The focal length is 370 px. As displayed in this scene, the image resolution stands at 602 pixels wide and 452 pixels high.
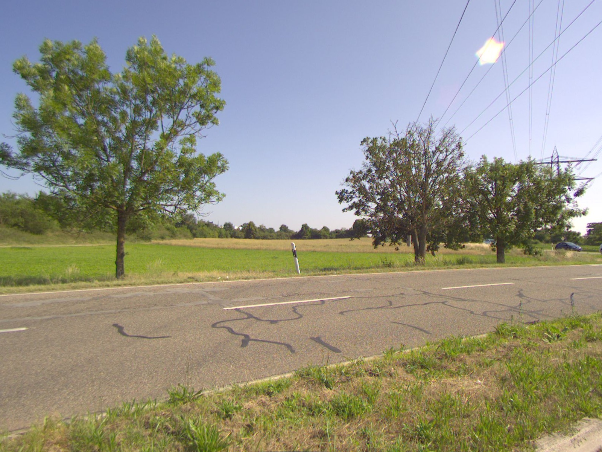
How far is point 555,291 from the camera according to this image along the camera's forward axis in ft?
30.3

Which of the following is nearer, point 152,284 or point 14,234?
point 152,284

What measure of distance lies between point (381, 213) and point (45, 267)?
15.8 meters

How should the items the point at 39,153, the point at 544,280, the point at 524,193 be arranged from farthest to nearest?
the point at 524,193
the point at 544,280
the point at 39,153

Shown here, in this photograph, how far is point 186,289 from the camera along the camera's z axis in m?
8.38

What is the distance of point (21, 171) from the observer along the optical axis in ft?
33.0

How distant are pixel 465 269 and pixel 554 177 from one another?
1020cm

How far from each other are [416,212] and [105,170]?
13660mm

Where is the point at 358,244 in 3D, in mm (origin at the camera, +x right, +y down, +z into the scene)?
(9661, 2978, 62489)

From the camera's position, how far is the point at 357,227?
17999 millimetres

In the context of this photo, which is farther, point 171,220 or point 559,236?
point 559,236

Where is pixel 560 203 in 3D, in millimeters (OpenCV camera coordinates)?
(13992, -1138, 20240)

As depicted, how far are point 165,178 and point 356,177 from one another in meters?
8.60

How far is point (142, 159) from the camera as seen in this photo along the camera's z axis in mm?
11845

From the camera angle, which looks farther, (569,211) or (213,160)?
(569,211)

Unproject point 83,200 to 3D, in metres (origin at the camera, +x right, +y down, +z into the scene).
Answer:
(-6.16, -0.69, 10.41)

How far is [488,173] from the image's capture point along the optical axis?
19.8m

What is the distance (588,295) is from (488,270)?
4954 mm

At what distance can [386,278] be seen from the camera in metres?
10.9

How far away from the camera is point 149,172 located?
1337cm

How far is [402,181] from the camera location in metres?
19.0

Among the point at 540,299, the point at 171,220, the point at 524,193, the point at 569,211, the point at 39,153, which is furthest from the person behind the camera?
the point at 569,211

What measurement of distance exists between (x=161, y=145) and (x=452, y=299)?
8.43 m
